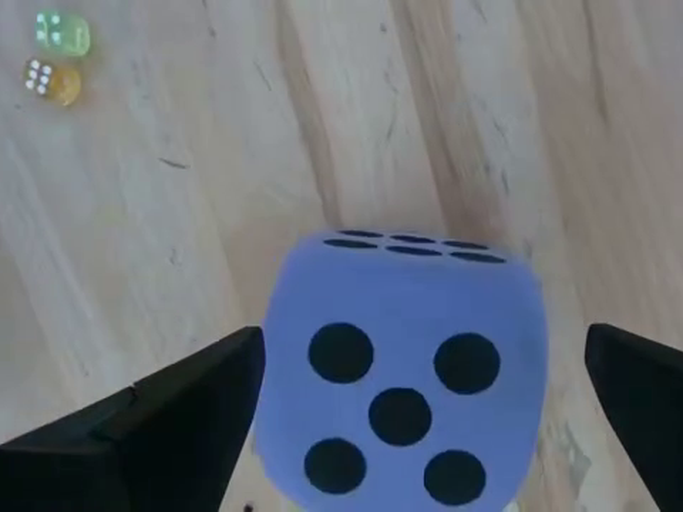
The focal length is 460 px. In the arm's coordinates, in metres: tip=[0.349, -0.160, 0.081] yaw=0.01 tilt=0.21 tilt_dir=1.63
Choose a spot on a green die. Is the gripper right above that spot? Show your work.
Green die: at (63, 33)
Spot straight below the gripper: (422, 331)
Gap right in the picture ~ -0.136 m
Gap up in the picture ~ 0.097 m
Picture right, in the arm's axes = (cos(yaw), sin(yaw)) = (cos(0.01), sin(0.01)) = (1.000, 0.010)
Picture up, in the arm's axes = (-sin(yaw), cos(yaw)) = (-0.010, 1.000)
Move = gap right * picture right + gap up * picture up = -0.136 * (1.000, 0.010) + 0.097 * (-0.010, 1.000) = (-0.137, 0.096) m
New position = tip + move = (0.349, -0.160) + (-0.137, 0.096) = (0.212, -0.064) m
Length of the move = sqrt((-0.137)**2 + 0.096**2) = 0.167 m
Lined up (within 0.02 m)? 0.167 >= 0.02, so no
